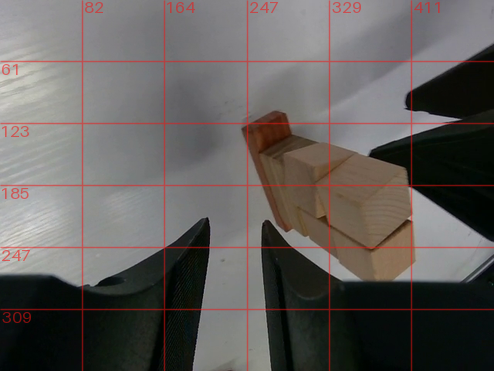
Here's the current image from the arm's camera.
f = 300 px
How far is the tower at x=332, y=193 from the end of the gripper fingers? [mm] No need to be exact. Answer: 50 mm
